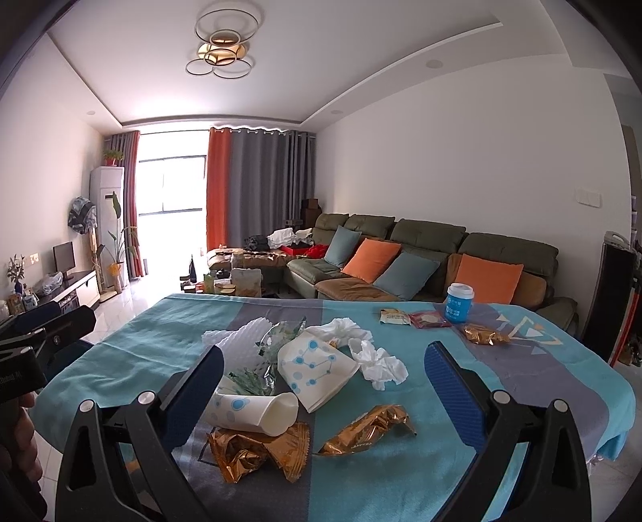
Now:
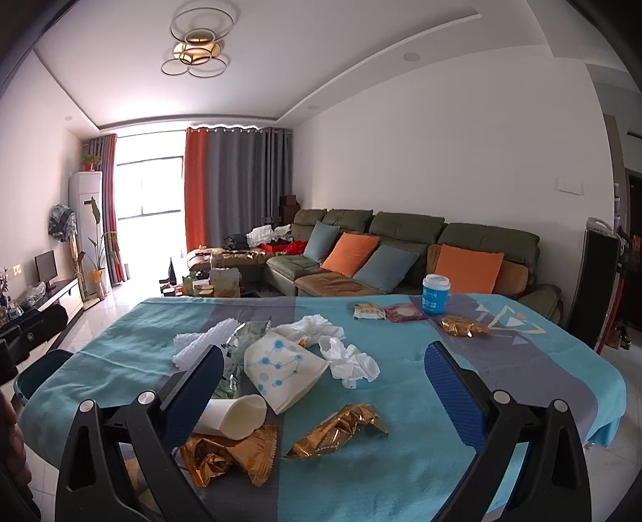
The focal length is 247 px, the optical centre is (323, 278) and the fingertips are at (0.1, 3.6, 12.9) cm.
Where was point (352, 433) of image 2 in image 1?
[385, 432]
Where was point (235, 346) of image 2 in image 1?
[268, 345]
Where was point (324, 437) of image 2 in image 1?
[359, 435]
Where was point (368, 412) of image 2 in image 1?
[401, 411]
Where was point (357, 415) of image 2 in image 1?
[392, 414]
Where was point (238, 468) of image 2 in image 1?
[273, 464]
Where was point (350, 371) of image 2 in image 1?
[380, 373]
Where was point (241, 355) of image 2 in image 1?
[274, 353]
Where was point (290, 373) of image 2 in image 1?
[323, 373]
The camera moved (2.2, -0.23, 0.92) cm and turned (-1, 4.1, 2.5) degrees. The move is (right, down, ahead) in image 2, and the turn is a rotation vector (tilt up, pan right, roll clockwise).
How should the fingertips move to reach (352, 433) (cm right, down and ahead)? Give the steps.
In image 1: (385, 432)
Lens distortion: too large to triangulate
Depth by eye ≈ 20.8 cm
Right of the camera ≈ 2.9 cm
Down from the camera ≈ 15.2 cm
Offset = (right, down, depth) - fingertips = (2.9, 15.2, 20.8) - (0.1, 3.6, 12.9) = (2.8, 11.6, 7.9) cm
Is that point where the fingertips would close? no
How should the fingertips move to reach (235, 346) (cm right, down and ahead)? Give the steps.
In image 1: (268, 345)
Lens distortion: too large to triangulate
Depth by eye ≈ 27.1 cm
Right of the camera ≈ -10.4 cm
Down from the camera ≈ 8.0 cm
Offset = (right, down, depth) - fingertips = (-10.4, 8.0, 27.1) - (0.1, 3.6, 12.9) = (-10.5, 4.4, 14.2) cm
Is that point where the fingertips would close? no
